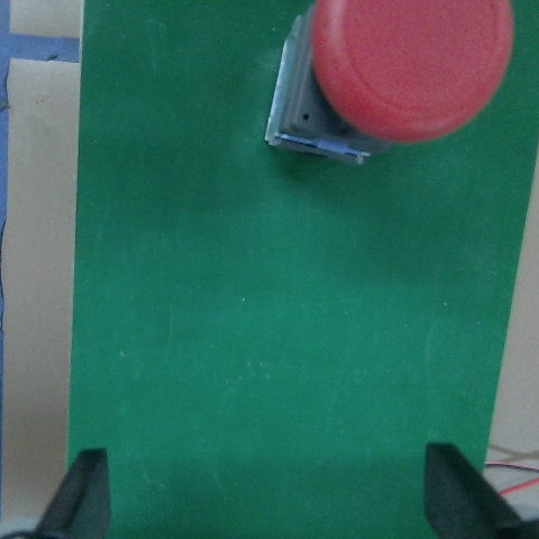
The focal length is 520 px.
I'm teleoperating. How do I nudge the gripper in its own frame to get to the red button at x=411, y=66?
Shift 30 mm right, 108 mm up and 34 mm back.
